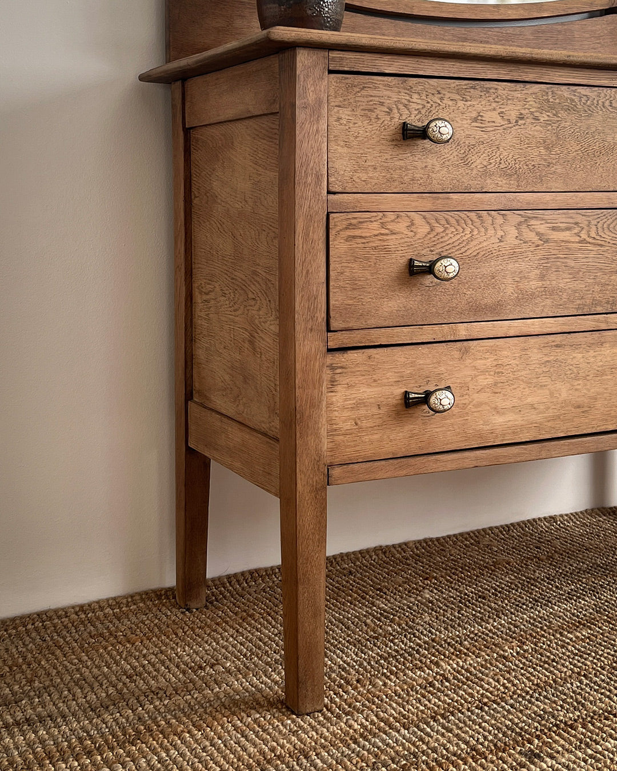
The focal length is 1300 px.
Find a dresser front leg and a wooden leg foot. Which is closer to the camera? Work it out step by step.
Dresser front leg: pixel (304, 590), depth ≈ 156.7 cm
Wooden leg foot: pixel (191, 529), depth ≈ 186.5 cm
Comparison: 156.7 < 186.5
Closer to the camera: dresser front leg
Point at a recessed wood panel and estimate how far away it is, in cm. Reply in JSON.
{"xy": [237, 270], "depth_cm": 167.6}
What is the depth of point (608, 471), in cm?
233.3
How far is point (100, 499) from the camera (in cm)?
189.0
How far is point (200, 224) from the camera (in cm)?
177.4
